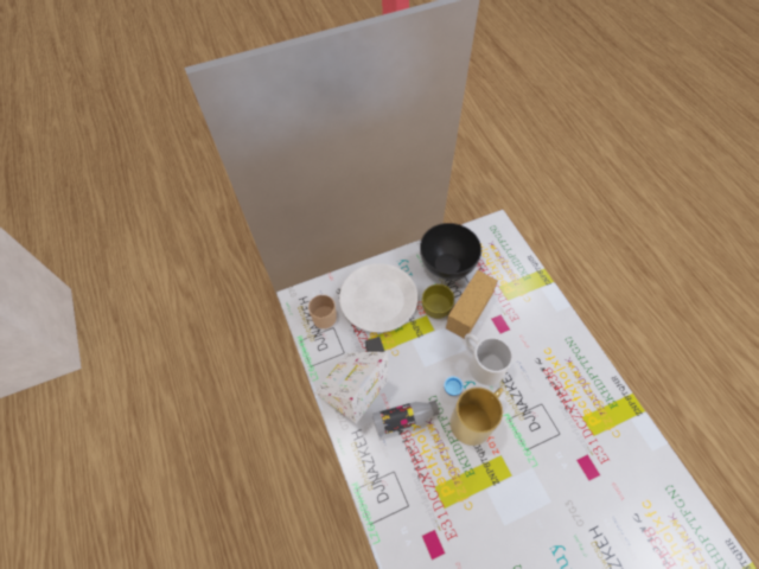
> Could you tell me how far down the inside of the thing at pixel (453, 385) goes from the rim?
1.3 cm
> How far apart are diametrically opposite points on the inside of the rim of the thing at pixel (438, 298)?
7.0 cm
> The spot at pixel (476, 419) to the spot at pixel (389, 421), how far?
18.4 cm
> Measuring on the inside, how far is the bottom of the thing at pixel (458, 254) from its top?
7.2 cm
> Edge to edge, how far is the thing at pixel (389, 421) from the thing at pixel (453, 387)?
3.4 cm
